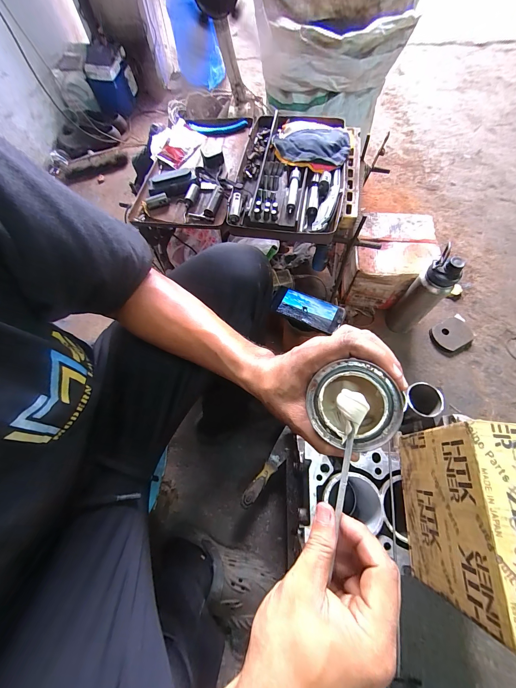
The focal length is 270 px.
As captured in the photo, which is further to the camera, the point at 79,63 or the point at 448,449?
the point at 79,63

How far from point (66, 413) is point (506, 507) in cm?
42.4

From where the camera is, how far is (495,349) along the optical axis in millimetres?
782

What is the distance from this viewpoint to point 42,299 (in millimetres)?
222

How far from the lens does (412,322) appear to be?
2.510 ft

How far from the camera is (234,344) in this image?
0.315 metres

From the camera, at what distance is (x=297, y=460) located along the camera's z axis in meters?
0.611

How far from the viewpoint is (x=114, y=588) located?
0.970 feet

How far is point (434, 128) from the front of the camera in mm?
1197

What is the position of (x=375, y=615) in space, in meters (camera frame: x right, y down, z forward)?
(0.071, 0.164, 0.165)

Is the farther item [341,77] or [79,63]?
[79,63]

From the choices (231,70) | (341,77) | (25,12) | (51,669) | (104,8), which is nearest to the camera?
(51,669)

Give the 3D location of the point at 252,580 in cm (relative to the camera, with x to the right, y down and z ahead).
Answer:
(-1.0, 46.4, 53.5)

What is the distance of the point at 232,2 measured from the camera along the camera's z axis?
50.3 cm

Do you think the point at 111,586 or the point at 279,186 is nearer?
the point at 111,586

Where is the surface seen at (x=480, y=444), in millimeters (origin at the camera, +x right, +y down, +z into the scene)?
(224, 102, 274)

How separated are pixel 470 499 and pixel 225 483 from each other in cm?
52.7

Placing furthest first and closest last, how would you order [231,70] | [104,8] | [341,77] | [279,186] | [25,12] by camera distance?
[104,8], [25,12], [341,77], [231,70], [279,186]

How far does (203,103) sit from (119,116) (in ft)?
2.456

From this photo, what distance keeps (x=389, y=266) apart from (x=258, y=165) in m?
0.417

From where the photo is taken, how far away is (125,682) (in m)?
0.248

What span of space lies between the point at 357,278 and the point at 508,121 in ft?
4.111

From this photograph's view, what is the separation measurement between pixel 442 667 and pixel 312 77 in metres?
1.377
